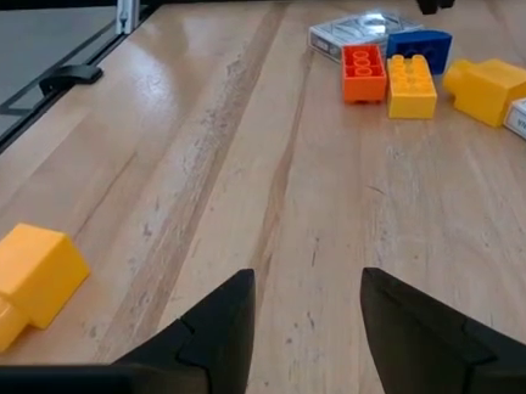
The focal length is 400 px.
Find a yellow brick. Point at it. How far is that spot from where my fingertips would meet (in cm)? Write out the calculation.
Where the fingertips would meet: pixel (307, 284), depth ≈ 10.9 cm
Yellow brick: pixel (410, 86), depth ≈ 29.1 cm
Forward = object depth - fingertip depth = 29.1 - 10.9 = 18.2 cm
Right of the fingertips ≈ 9.4 cm
Down from the fingertips ≈ -11.5 cm
Total distance = sqrt(forward^2 + right^2 + down^2) = sqrt(18.2^2 + 9.4^2 + (-11.5)^2) = 23.5 cm
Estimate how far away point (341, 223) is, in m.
0.227
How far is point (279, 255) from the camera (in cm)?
21.3
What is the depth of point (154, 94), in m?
0.360
